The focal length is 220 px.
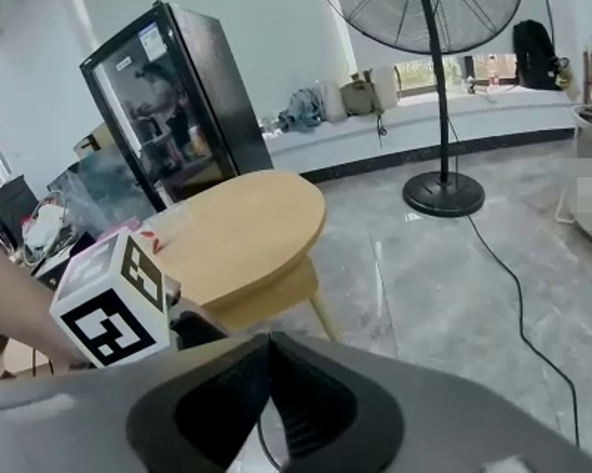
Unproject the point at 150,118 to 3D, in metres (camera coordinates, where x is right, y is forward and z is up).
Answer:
(-0.484, 0.602, 0.395)

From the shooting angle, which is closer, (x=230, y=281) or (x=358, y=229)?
(x=230, y=281)

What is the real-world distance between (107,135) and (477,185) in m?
2.451

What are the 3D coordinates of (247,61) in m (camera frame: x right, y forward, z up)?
(-0.294, 1.208, 1.151)

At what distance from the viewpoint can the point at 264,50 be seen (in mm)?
1168

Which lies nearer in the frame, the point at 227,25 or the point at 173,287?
the point at 173,287

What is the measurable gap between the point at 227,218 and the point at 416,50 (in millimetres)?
943

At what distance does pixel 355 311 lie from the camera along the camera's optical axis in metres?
0.731

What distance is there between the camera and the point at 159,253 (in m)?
0.463

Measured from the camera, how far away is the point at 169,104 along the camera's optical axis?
575mm

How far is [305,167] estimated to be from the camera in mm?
1457

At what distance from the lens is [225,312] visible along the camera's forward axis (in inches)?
13.90

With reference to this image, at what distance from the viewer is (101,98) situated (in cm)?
51.5

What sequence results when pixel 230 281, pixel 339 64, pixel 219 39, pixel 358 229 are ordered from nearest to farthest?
pixel 230 281 < pixel 219 39 < pixel 358 229 < pixel 339 64

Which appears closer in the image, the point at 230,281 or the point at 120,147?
the point at 230,281

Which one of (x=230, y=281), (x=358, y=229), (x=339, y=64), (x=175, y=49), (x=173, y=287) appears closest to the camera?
(x=173, y=287)

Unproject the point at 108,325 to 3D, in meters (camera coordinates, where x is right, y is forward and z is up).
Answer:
(-0.123, 0.116, -0.062)

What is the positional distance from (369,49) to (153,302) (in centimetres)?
165.6

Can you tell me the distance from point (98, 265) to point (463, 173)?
1.563 meters

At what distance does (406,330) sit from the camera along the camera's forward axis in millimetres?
630

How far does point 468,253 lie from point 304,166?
1065 mm

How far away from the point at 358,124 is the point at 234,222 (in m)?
1.122

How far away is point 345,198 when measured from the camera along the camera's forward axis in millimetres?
1279
